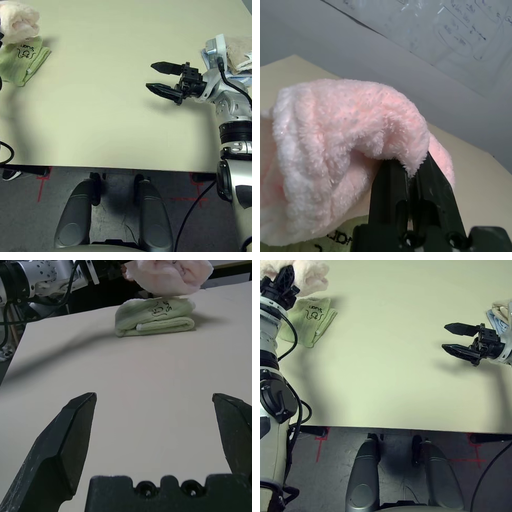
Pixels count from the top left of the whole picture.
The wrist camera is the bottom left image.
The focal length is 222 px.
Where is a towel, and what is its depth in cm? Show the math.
Pixel: (170, 269)
Endpoints: (126, 271), (212, 271)
Apparent size = 212 - 126 = 86 px
Actual size: about 17.0 cm
Distance from the camera = focal length * actual size / apparent size = 222 * 17.0 / 86 = 43.9 cm
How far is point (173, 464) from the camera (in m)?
0.208
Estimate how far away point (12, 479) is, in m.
0.209
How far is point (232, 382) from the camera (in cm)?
31.0
